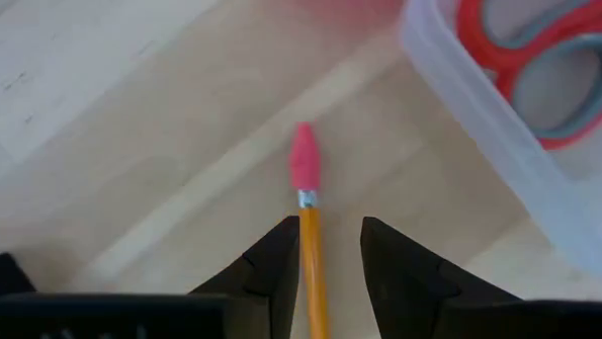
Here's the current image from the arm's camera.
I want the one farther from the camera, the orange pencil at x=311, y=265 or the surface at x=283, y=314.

The orange pencil at x=311, y=265

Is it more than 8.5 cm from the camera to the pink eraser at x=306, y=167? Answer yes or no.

Yes

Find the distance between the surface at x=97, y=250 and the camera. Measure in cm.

13.3 cm

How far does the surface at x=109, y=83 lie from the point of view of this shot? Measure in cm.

13.0 cm

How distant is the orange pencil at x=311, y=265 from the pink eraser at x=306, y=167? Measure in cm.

3.8 cm

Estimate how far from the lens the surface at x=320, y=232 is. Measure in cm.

13.1 cm

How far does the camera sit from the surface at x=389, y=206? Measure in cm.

13.1 cm

